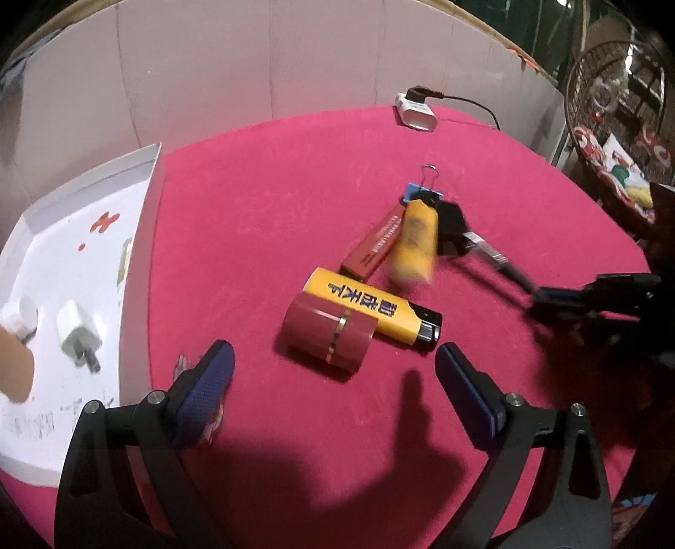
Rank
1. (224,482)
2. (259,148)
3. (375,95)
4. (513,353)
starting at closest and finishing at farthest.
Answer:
(224,482) → (513,353) → (259,148) → (375,95)

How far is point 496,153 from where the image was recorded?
1.065 feet

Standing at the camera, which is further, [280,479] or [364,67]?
[364,67]

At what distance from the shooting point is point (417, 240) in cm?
15.8

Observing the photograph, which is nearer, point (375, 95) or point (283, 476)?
point (283, 476)

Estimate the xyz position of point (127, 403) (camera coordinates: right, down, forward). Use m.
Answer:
(-0.088, 0.054, 0.074)

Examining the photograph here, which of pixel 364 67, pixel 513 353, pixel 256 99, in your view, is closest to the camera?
pixel 513 353

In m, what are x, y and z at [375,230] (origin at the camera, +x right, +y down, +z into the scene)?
(0.028, -0.031, 0.172)

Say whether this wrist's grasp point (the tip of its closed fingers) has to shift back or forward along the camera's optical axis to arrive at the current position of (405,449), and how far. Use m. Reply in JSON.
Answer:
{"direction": "back", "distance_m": 0.029}

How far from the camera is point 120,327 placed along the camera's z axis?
8.8cm

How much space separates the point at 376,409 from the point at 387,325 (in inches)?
1.72

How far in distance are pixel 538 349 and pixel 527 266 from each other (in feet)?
0.259

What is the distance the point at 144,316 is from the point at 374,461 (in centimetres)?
15.1

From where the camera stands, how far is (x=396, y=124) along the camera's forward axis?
1.118 feet

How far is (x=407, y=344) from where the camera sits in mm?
137

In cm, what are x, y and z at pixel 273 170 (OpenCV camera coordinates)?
(-6.0, -10.4, 23.7)

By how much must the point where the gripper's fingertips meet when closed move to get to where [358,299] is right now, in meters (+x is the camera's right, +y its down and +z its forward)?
(0.013, -0.022, 0.007)

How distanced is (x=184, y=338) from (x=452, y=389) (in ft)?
0.462

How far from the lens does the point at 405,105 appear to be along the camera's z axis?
334 millimetres

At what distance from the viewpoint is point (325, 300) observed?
124 mm

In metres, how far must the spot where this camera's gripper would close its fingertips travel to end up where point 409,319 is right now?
0.042

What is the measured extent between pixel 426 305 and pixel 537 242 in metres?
0.163

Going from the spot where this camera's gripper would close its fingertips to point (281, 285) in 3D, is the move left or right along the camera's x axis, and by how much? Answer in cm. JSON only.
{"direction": "left", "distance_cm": 3.2}

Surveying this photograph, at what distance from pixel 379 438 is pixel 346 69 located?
46.0 cm

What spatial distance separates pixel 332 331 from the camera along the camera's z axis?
0.113 meters

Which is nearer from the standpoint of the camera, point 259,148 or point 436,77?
point 259,148

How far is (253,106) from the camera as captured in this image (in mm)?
296
